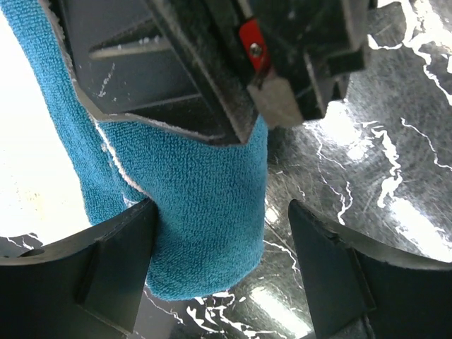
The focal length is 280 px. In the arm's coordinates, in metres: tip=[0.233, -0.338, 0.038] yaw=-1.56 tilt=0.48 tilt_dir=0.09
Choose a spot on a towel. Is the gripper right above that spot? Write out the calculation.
Towel: at (206, 188)
Where the gripper would land: (223, 207)
Gap right in the picture ≈ -0.006 m
Gap up in the picture ≈ 0.022 m
Picture right, in the arm's axes = (cos(yaw), sin(yaw)) = (cos(-1.56), sin(-1.56)) = (0.011, -1.000)
Picture up, in the arm's axes = (-sin(yaw), cos(yaw)) = (1.000, 0.011)
Move = gap right · picture right + gap up · picture up = -0.006 · (0.011, -1.000) + 0.022 · (1.000, 0.011) = (0.022, 0.006) m
New position = tip + move = (0.233, -0.338) + (0.022, 0.006) = (0.255, -0.332) m
Distance to move = √(0.022² + 0.006²) = 0.023 m
Lined up (within 0.02 m)? 0.023 ≥ 0.02, so no
